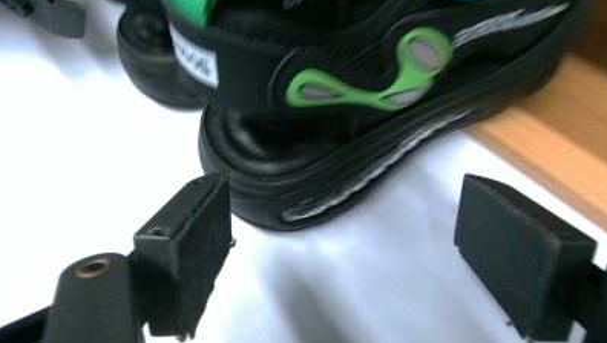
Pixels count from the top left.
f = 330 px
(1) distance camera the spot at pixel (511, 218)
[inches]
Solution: 2.9 inches.
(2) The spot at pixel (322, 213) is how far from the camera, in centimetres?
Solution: 13.1 centimetres.
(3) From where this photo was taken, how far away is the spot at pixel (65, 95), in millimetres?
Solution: 190 millimetres.
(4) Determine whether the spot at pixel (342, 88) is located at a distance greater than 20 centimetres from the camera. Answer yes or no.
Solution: No.
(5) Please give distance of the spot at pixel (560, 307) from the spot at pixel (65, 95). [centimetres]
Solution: 23.5 centimetres.
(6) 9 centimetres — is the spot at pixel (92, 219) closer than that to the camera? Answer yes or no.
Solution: No.
